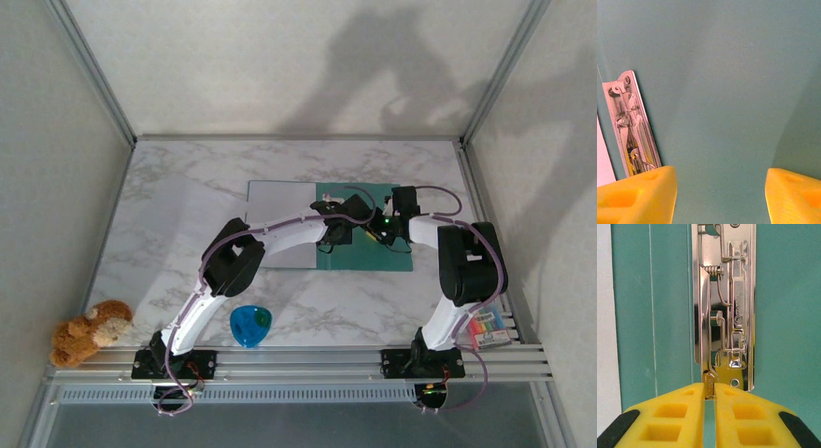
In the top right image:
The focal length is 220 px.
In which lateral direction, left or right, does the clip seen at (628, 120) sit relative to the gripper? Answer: Left, no doubt.
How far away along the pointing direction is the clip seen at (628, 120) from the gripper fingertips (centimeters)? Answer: 6.0 cm from the fingertips.
